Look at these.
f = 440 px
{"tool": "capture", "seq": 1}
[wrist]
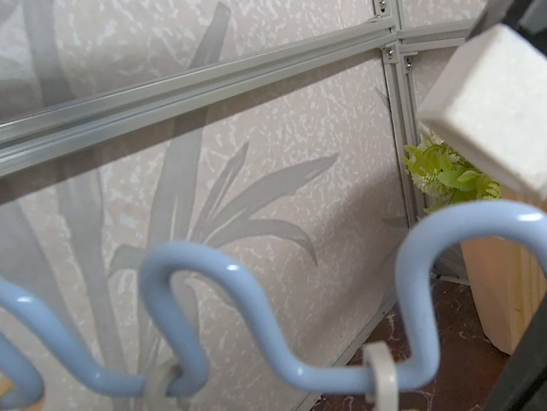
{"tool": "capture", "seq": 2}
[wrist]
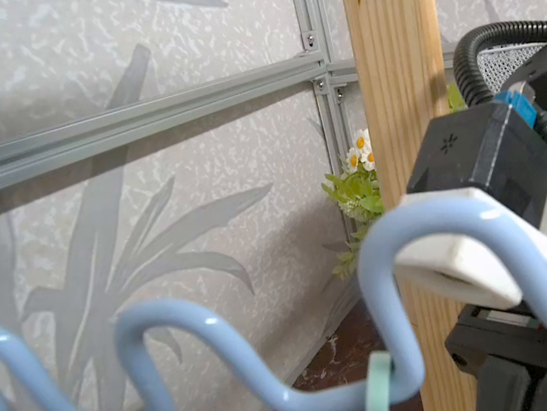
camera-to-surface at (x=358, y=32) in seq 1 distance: 58 cm
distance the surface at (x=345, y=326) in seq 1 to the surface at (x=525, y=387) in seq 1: 56 cm
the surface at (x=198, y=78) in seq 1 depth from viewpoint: 42 cm
